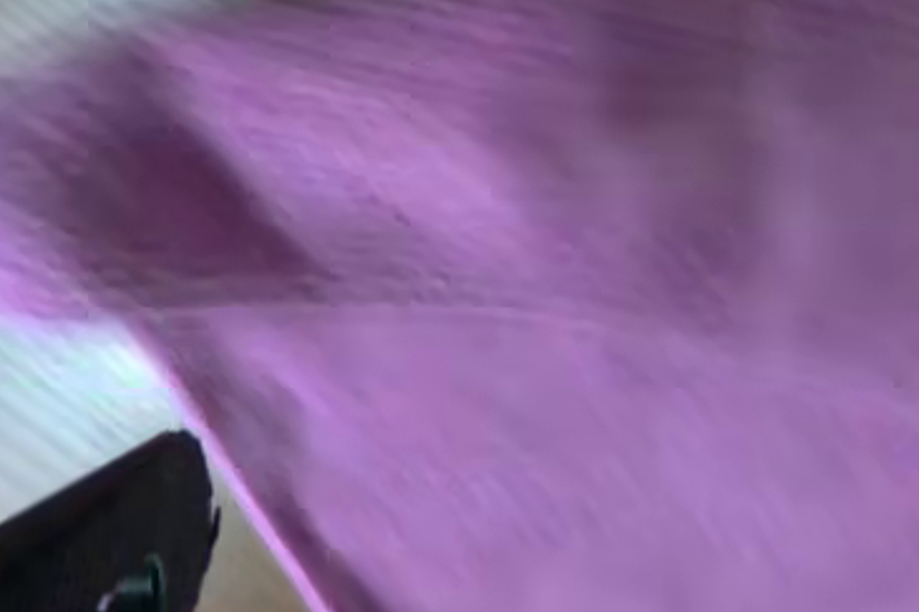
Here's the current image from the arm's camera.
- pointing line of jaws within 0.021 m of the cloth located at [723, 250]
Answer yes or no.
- no
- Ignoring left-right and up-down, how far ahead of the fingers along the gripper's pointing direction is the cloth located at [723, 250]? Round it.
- 8 cm
